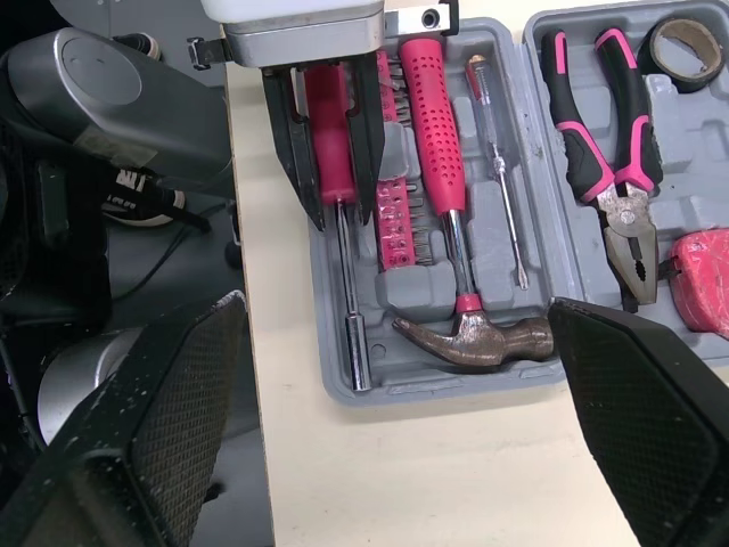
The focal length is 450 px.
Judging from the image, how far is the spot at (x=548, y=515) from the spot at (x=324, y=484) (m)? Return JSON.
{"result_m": 0.107}
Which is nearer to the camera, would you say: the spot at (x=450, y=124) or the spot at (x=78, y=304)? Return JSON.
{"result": "spot at (x=450, y=124)"}
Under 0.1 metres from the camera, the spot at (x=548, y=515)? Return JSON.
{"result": false}
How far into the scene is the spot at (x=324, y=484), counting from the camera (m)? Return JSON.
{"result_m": 0.212}
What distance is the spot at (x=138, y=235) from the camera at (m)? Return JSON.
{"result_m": 0.931}
